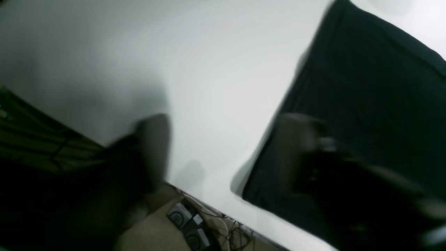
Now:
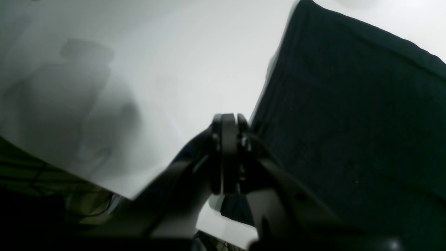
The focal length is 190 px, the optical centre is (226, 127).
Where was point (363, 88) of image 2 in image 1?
[392, 91]
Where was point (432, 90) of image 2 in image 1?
out of view
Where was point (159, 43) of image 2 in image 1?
[192, 28]
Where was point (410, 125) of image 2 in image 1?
[436, 133]
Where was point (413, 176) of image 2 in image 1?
[435, 183]
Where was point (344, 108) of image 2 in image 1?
[371, 110]
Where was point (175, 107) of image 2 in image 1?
[204, 92]
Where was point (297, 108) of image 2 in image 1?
[323, 105]
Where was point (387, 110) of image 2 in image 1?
[415, 115]
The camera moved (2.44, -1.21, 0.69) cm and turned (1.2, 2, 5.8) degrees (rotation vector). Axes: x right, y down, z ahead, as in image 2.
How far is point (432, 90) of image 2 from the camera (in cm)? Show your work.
Match in image 1: out of view, so can't triangulate
Estimated depth ~ 25.0 cm
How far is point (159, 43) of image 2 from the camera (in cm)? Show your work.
Match in image 1: (192, 28)
Lens distortion: small
Corrected for the turn = (192, 28) rotated by (-1.2, -2, -5.8) degrees = (176, 37)
Shift in x = 176 - 159 = 17 px
Pixels from centre = 176 - 226 = -50 px
Depth = (focal length * move right - pixels from centre * move ahead) / shift = (190 * 2.44 - (-50) * 0.69) / 17 = (463.6 - (-34.5)) / 17 = 498.1 / 17 = 29.3 cm
